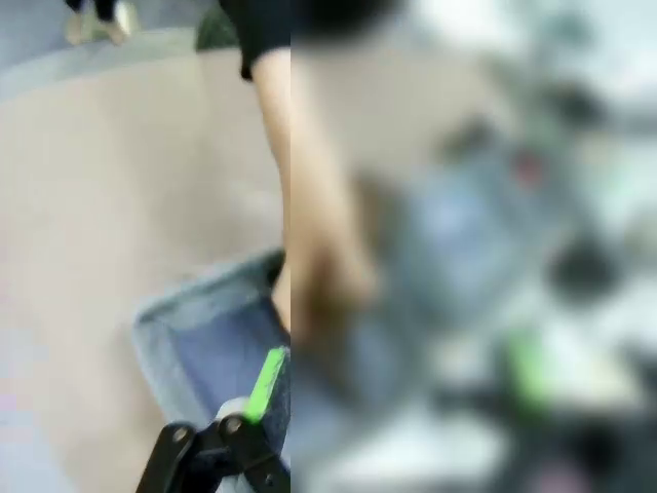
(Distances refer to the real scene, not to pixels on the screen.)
Euclidean pixel x=183, y=442–pixel x=20, y=178: 42 centimetres
pixel x=89, y=160 depth from viewpoint: 37 centimetres
distance from pixel x=237, y=173 to pixel x=243, y=382: 26 centimetres
